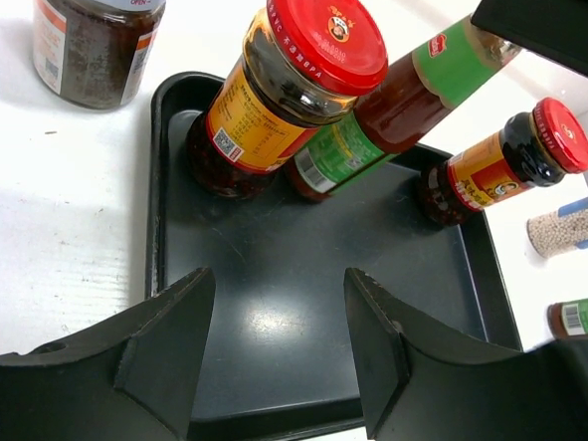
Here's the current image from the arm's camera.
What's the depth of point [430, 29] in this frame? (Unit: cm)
56.9
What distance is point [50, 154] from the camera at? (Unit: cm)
22.1
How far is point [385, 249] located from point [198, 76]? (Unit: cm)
20.7
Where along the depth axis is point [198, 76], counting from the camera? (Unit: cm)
27.0
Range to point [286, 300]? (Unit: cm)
27.0
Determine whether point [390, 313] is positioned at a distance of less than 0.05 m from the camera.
No.
